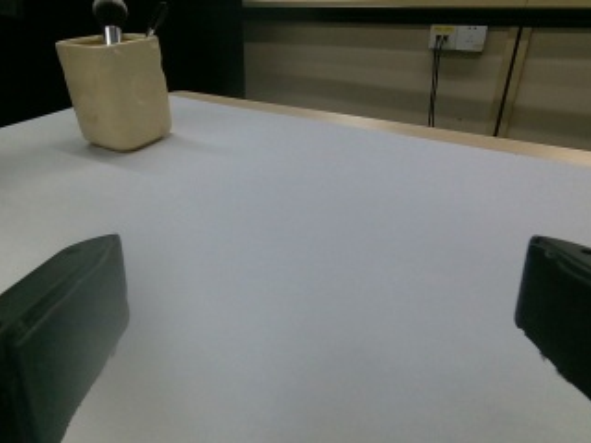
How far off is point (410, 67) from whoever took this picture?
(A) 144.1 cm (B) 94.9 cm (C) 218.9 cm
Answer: (A)
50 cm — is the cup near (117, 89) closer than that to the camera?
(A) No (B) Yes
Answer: (B)
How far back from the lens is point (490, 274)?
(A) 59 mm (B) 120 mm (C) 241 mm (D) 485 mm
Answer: (C)
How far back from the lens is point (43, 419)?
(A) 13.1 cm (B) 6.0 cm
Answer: (B)
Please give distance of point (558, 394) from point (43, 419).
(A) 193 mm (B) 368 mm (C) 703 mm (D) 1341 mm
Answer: (A)
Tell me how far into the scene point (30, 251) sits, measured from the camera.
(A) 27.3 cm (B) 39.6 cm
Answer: (A)
